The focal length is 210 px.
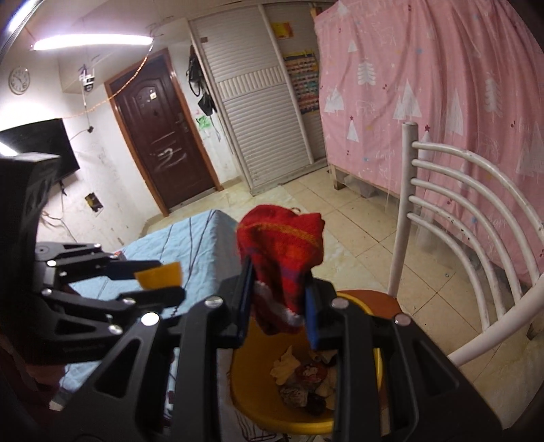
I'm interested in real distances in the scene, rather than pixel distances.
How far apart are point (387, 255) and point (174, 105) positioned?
264.1 cm

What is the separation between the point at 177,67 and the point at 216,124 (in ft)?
3.008

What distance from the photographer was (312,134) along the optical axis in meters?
2.145

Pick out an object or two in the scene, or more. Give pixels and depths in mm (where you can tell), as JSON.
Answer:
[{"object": "red knitted cloth", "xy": [282, 252], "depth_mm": 108}, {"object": "white metal chair", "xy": [476, 211]}]

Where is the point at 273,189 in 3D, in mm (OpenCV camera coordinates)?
(-23, -268, 2213)

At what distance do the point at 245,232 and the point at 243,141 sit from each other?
6.433 feet

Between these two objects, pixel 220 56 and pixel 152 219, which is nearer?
pixel 220 56

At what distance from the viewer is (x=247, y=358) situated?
0.976 feet

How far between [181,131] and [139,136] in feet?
1.877

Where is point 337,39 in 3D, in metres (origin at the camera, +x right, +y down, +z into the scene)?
(0.426, -1.196, 1.006)

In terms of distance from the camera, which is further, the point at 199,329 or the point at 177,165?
the point at 177,165

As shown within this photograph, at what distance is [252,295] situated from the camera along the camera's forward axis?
9.8 cm

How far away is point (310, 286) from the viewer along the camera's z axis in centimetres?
9.0

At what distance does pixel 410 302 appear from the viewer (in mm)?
785

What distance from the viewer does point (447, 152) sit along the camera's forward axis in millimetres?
226

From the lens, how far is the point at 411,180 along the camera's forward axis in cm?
32.4

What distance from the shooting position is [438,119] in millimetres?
675

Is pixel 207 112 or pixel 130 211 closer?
pixel 207 112
